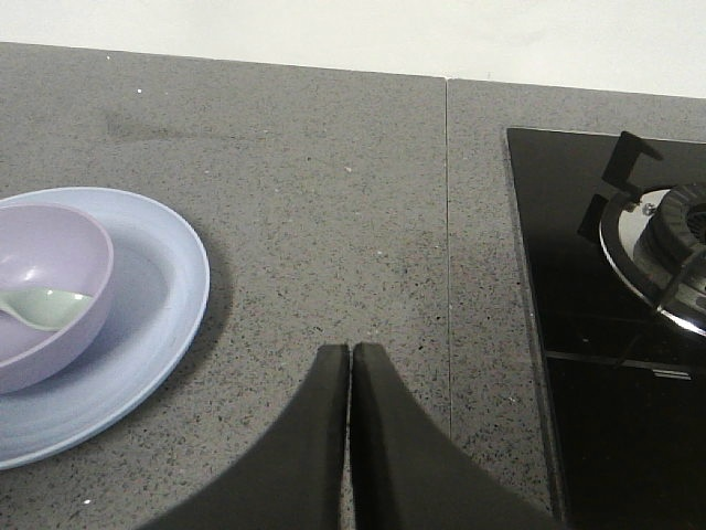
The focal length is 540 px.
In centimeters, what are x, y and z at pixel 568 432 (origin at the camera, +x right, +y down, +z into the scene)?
(12.6, 10.8, 32.6)

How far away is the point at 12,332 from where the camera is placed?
357 mm

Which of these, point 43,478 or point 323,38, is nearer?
point 43,478

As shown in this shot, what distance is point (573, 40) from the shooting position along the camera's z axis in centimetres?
61.0

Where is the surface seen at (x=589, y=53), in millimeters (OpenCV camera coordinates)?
(263, -220, 618)

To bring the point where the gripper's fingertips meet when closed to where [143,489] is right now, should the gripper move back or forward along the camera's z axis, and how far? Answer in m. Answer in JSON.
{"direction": "forward", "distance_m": 0.177}

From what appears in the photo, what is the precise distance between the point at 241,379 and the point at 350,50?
17.28 inches

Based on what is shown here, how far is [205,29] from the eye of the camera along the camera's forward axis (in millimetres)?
642

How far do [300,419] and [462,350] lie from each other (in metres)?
0.299

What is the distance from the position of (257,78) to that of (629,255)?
436mm

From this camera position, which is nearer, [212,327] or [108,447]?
[108,447]

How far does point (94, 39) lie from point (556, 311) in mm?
612

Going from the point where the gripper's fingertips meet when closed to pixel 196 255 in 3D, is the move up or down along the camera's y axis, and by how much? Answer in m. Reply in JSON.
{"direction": "up", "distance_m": 0.026}

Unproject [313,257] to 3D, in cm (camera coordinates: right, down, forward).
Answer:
(-3.3, 0.7, 42.8)

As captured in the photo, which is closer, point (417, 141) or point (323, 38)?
point (417, 141)

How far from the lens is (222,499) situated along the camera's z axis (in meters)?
0.063

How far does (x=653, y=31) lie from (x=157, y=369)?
0.599 meters

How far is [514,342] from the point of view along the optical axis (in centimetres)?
37.6

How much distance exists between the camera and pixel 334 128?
56.2cm

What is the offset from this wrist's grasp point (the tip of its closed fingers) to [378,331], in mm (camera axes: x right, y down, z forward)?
(16, 27, 257)

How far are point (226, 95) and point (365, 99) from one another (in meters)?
0.154

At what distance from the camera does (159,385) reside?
0.342 metres

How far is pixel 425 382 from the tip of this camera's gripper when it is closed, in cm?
24.1

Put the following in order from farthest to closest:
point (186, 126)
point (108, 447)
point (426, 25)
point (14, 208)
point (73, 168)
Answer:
point (426, 25) → point (186, 126) → point (73, 168) → point (14, 208) → point (108, 447)

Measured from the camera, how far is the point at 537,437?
1.072 ft

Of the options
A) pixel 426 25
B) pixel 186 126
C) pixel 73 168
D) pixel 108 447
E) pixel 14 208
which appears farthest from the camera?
pixel 426 25

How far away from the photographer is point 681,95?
0.630m
